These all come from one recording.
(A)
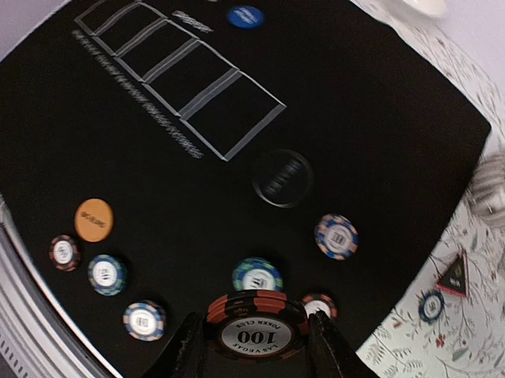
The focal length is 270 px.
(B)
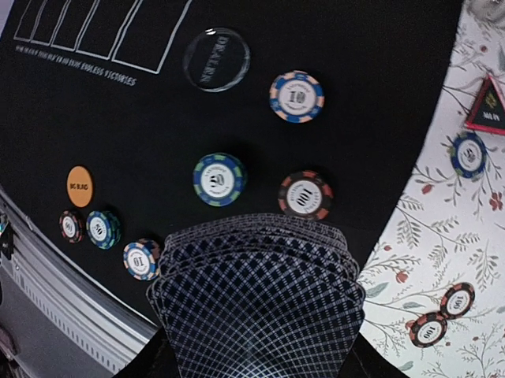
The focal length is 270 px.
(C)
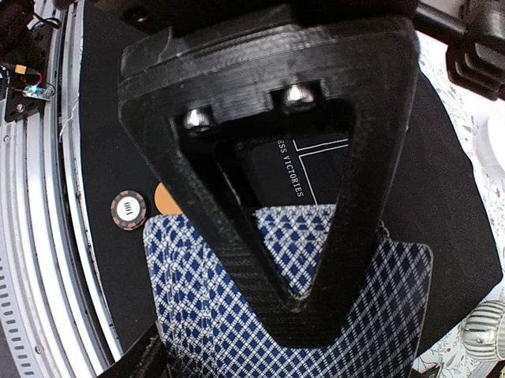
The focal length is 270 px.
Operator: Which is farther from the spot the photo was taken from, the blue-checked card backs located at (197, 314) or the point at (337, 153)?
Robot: the point at (337, 153)
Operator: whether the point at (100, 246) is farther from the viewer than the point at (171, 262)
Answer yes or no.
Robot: yes
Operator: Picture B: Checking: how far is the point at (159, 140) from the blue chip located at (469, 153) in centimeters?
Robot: roughly 28.3 centimeters
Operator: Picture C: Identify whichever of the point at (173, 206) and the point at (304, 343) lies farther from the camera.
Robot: the point at (173, 206)
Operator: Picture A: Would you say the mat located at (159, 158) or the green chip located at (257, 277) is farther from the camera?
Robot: the mat
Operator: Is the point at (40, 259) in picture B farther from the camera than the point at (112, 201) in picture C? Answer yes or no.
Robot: yes
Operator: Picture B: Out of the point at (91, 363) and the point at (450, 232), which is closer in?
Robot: the point at (450, 232)
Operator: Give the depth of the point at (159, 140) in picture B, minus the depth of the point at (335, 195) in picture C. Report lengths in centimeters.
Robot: -7.3 centimeters
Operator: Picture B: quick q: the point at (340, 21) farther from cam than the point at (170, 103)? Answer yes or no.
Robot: no
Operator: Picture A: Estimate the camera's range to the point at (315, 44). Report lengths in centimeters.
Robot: roughly 32.3 centimeters
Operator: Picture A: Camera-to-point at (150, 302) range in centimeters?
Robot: roughly 23.7 centimeters
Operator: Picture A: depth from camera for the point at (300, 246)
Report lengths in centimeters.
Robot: roughly 26.4 centimeters
